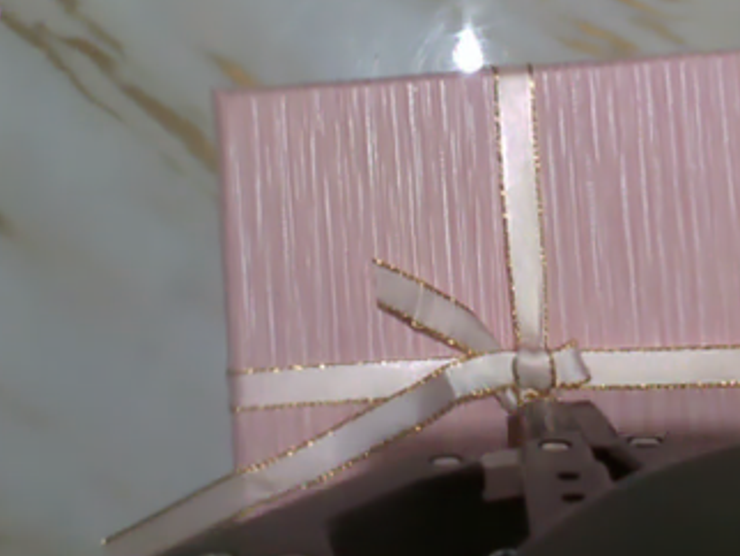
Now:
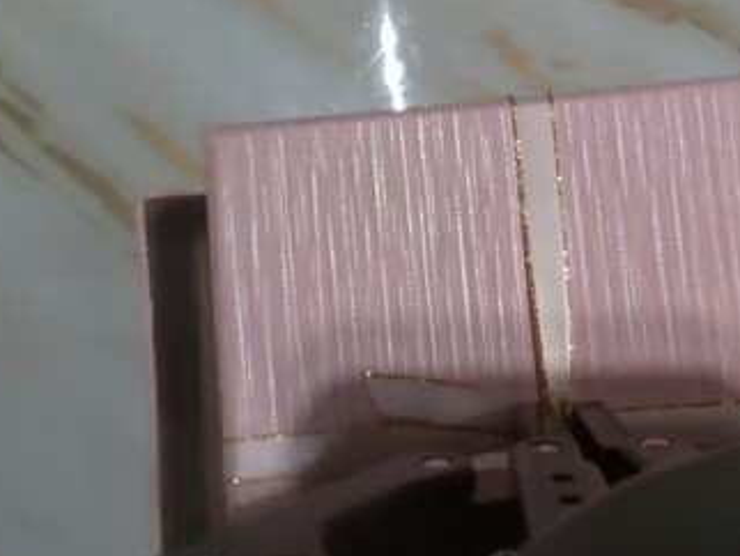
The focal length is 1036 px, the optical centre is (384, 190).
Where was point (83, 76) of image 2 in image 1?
[162, 14]
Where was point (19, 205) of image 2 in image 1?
[95, 148]
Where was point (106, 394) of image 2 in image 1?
[184, 346]
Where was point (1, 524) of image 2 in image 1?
[73, 484]
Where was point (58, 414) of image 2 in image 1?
[134, 368]
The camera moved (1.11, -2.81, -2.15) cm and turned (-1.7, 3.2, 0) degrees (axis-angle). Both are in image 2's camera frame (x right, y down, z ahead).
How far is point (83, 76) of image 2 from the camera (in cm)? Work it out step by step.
In image 1: (162, 14)
Lens distortion: small
Without the rotation = (162, 14) rotated by (1.7, -3.2, 0) degrees = (99, -20)
Parallax in y = -20 - 76 = -96 px
Pixels from centre = -20 - 190 = -210 px
Depth = (focal length × move down - pixels from centre × move ahead) / parallax = (1036 × (-2.81) - (-210) × (-2.15)) / (-96) = (-2911.16 - 451.5) / (-96) = -3362.66 / (-96) = 35.0 cm
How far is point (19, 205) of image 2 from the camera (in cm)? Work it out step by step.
In image 1: (95, 148)
Lens distortion: small
Without the rotation = (95, 148) rotated by (1.7, -3.2, 0) degrees = (31, 116)
Parallax in y = 116 - 205 = -89 px
Pixels from centre = 116 - 190 = -74 px
Depth = (focal length × move down - pixels from centre × move ahead) / parallax = (1036 × (-2.81) - (-74) × (-2.15)) / (-89) = (-2911.16 - 159.1) / (-89) = -3070.26 / (-89) = 34.5 cm
